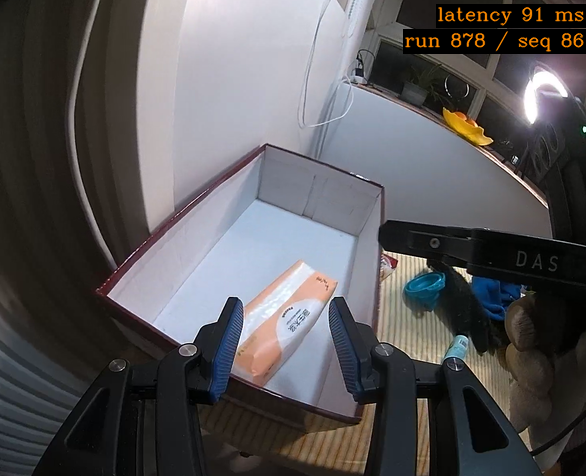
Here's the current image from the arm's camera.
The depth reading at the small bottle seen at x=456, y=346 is 9.9 inches.
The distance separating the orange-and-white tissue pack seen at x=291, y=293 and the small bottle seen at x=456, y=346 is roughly 10.0 inches.
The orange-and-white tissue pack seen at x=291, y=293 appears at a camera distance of 7.1 inches.
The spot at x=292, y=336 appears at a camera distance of 6.1 inches.
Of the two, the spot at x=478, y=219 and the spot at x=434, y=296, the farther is the spot at x=478, y=219.
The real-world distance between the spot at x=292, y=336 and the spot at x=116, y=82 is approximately 8.0 inches.
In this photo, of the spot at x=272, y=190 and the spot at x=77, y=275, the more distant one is the spot at x=272, y=190.
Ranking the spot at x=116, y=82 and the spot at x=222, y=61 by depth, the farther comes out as the spot at x=222, y=61.
